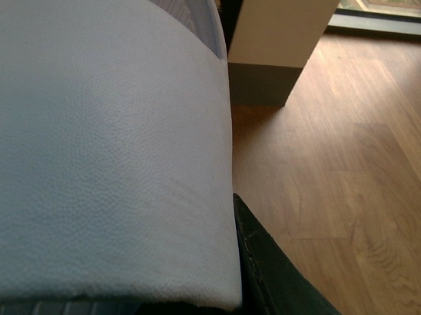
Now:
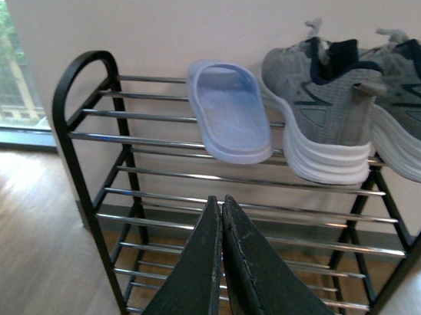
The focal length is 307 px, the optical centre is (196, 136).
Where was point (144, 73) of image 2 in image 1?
out of view
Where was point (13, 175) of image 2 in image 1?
out of view
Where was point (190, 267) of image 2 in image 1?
on the gripper
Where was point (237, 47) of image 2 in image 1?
out of view
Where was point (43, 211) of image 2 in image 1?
out of view
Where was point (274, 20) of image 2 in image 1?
out of view
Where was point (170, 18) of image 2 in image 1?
out of view
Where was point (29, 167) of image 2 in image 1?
out of view
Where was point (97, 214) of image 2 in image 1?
out of view
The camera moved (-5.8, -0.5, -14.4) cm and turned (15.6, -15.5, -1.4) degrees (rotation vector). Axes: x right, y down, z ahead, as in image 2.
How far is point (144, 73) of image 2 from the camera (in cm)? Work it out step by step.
Same point in image 1: out of view, so can't triangulate
Estimated depth ~ 53.6 cm
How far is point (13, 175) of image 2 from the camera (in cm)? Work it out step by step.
Same point in image 1: out of view, so can't triangulate
Estimated depth ~ 119.6 cm
